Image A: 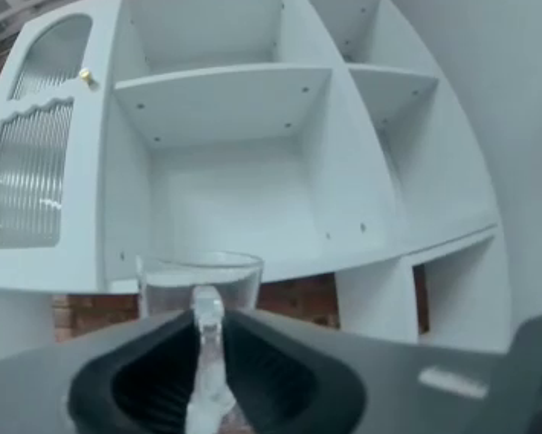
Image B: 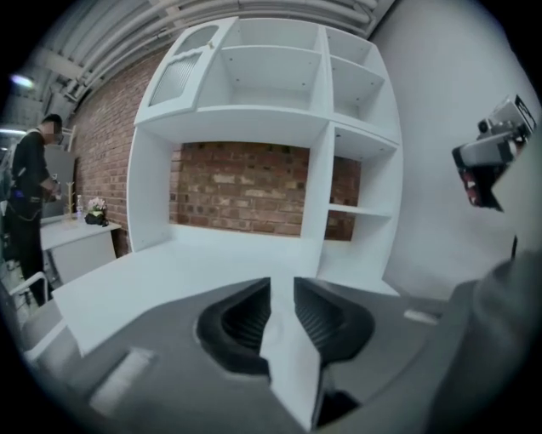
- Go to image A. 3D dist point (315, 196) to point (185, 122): 335 mm.
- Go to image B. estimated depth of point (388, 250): 359 mm.
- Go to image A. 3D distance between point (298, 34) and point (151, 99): 370 mm.
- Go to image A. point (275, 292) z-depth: 606 mm.
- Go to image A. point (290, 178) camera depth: 584 mm.
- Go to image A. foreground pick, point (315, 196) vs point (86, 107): Point (86, 107).
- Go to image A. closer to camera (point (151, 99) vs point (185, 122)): Point (151, 99).
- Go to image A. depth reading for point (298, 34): 454 mm.
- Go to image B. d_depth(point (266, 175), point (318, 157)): 228 mm.
